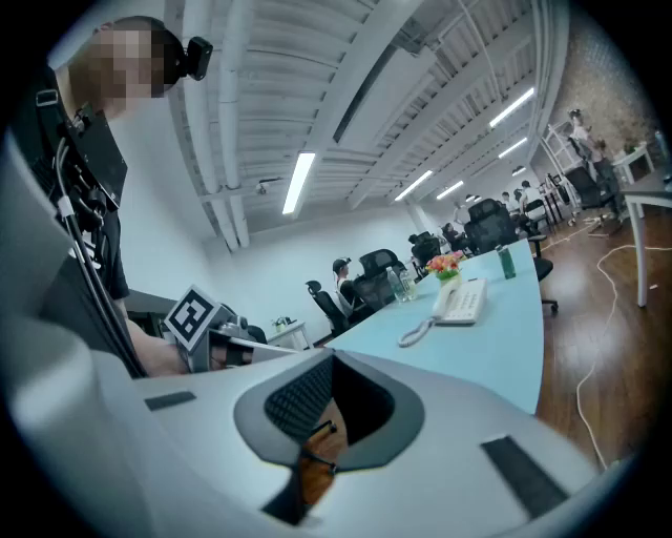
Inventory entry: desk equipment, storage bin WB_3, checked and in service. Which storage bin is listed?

Bin WB_3

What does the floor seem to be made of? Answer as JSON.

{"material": "wood"}

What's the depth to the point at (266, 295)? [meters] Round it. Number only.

2.9

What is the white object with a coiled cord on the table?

It is a corded desk telephone.

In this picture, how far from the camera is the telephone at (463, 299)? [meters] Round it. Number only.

0.4

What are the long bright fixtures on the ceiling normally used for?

They are normally used to light the room.

